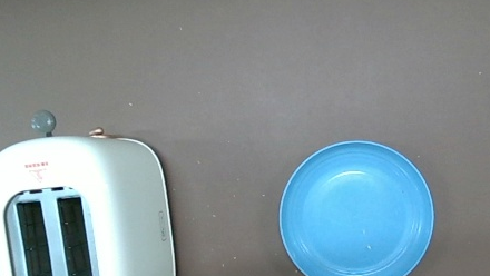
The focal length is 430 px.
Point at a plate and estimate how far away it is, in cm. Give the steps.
Position in the image: (356, 215)
Edge pixels: (280, 217), (433, 217)
Size in pixels = 433 - 280 = 153 px
Real size ≈ 19.8 cm
Distance from the camera = focal length × real size / size in pixels = 430 × 19.8 / 153 = 55.6 cm
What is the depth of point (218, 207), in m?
0.58
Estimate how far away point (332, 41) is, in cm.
56.3
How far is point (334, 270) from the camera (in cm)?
57.3
